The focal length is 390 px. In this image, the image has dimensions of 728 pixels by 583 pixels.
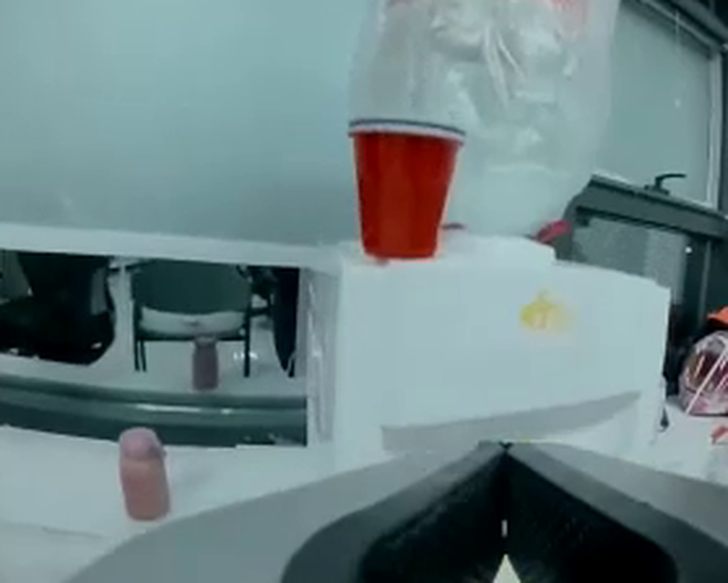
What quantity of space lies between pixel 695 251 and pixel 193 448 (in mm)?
1783

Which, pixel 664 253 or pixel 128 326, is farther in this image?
pixel 128 326

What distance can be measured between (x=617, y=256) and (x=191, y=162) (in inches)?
61.11

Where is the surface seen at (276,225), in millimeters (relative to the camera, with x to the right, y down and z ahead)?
(-195, -143, 891)

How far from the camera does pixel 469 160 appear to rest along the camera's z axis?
0.905ft

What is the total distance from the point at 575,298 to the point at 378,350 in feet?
0.480

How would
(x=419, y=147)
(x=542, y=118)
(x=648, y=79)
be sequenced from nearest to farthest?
(x=419, y=147) < (x=542, y=118) < (x=648, y=79)

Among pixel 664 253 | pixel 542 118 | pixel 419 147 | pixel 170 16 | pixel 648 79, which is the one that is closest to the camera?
pixel 419 147

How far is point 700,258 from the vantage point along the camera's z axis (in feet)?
3.856

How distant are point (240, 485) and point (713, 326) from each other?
1.507m

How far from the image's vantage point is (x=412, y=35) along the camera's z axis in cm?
27.9

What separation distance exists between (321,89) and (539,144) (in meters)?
0.705

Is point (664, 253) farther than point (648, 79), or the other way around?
point (664, 253)

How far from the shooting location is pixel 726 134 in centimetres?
100.7

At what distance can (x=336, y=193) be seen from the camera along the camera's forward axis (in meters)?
0.898

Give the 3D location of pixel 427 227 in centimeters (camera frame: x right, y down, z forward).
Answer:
(3.6, -3.7, 22.7)

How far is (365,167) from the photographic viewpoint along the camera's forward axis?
221 millimetres

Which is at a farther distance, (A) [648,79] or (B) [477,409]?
(A) [648,79]

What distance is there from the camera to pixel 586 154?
12.01 inches

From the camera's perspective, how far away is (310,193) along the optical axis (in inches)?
34.96

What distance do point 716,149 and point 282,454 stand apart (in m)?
1.778

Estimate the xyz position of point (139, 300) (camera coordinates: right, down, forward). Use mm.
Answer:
(-894, 47, 1569)

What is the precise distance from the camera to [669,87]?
1.000m
